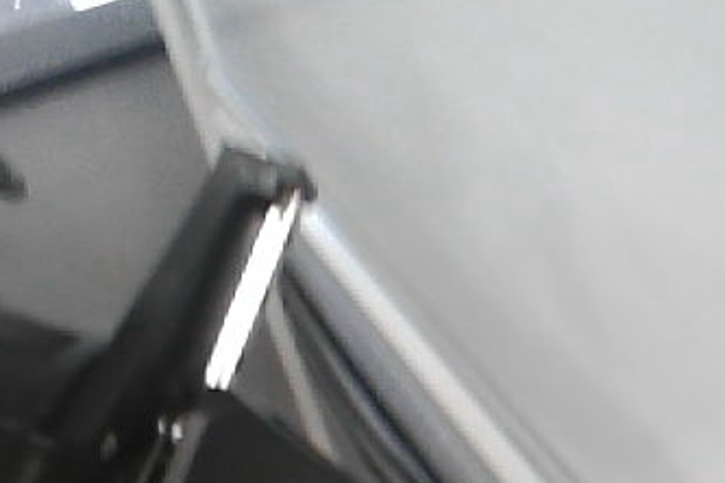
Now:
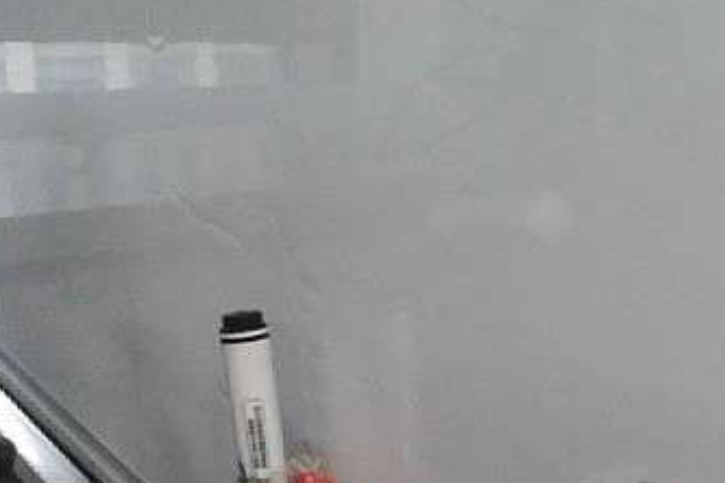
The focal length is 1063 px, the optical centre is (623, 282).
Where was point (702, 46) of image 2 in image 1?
out of view
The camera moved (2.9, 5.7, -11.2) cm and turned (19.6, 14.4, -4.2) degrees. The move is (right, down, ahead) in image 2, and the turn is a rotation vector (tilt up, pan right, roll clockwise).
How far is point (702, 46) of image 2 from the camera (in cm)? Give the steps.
Match in image 1: out of view, so can't triangulate
Depth by eye ≈ 24.4 cm
